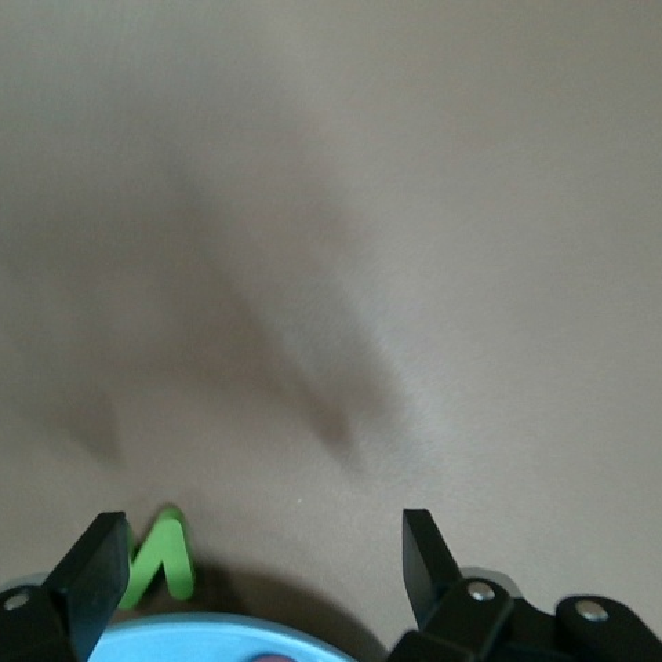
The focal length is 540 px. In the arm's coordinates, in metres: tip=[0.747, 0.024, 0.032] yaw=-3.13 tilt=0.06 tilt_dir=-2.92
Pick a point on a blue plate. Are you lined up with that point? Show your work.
Blue plate: at (178, 637)
Spot straight below the gripper: (264, 486)
Error right in the image ≈ -0.030 m
Error up in the image ≈ -0.044 m
Image right, in the arm's axes = (cos(yaw), sin(yaw)) = (cos(-3.13), sin(-3.13)) = (-1.000, -0.012)
Image up, in the arm's axes = (-sin(yaw), cos(yaw)) = (0.012, -1.000)
Move = error right × image right + error up × image up = -0.030 × (-1.000, -0.012) + (-0.044) × (0.012, -1.000) = (0.029, 0.044) m
New position = tip + move = (0.747, 0.024) + (0.029, 0.044) = (0.776, 0.068) m
Distance to move = √(0.029² + 0.044²) = 0.053 m
Lined up (within 0.02 m)? 0.053 ≥ 0.02, so no
